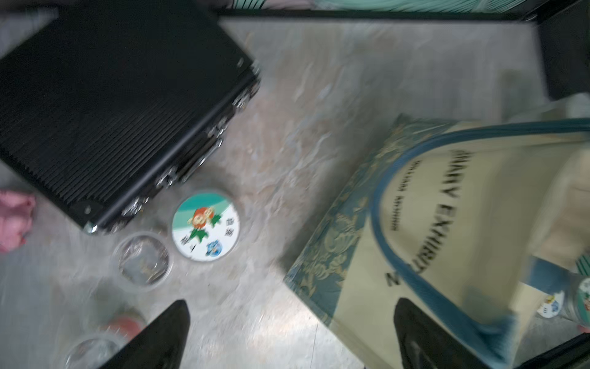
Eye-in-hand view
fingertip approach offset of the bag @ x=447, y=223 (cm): 8.5
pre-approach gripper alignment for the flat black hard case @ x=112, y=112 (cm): 21.6 left, 5.2 up
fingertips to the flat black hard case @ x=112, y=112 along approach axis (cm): 19.9
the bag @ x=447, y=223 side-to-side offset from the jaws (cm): 13.6 right
